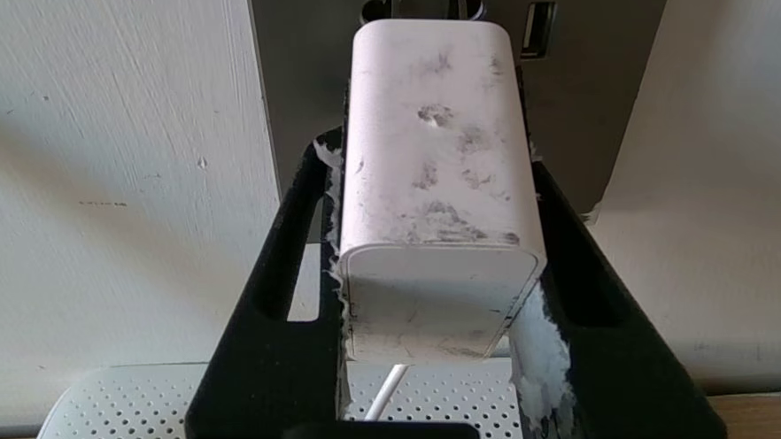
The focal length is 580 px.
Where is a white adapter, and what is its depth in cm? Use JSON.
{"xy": [441, 226], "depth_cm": 8.5}
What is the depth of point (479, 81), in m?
0.10
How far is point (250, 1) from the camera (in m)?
0.12
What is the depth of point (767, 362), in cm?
21.8
